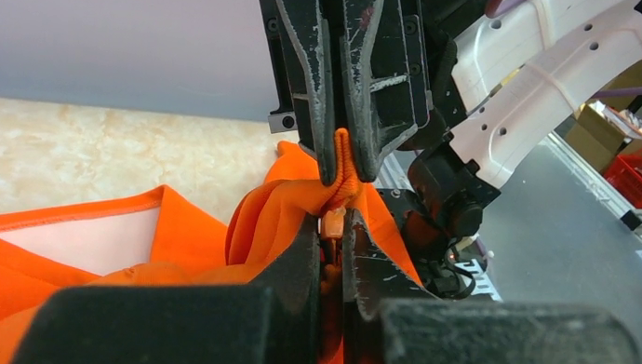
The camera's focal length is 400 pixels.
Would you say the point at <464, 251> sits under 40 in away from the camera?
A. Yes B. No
A. Yes
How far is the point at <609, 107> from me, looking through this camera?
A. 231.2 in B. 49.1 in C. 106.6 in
C. 106.6 in
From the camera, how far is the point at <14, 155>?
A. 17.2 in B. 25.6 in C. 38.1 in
A. 17.2 in
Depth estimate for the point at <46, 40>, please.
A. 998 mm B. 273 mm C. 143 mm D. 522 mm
D. 522 mm
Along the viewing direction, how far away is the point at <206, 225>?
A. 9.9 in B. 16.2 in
B. 16.2 in
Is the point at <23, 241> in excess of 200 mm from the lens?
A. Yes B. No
A. Yes
